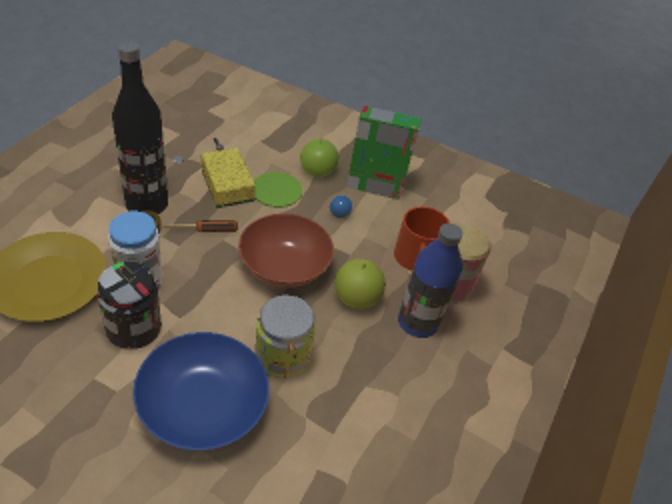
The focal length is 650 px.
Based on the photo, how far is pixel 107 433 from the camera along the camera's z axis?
82.1cm

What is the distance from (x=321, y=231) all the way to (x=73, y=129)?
563 millimetres

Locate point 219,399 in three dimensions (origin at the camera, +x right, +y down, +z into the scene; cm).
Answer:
(-16.0, 20.1, 87.4)

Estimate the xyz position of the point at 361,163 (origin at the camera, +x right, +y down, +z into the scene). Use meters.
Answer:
(0.043, -0.158, 1.170)

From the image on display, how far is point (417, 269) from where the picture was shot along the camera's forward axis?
36.31 inches

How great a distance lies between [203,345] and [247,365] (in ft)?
0.23

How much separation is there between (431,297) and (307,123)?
22.05 inches

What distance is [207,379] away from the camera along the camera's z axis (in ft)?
2.93

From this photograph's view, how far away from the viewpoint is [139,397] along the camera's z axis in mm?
829

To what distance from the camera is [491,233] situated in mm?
1179

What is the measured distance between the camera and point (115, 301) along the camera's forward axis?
836 mm

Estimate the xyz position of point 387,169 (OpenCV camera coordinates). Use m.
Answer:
(0.088, -0.146, 1.166)

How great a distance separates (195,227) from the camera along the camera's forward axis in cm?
108.4

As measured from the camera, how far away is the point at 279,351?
0.86m

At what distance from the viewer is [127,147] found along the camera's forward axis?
993mm

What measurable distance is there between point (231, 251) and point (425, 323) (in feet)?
1.10
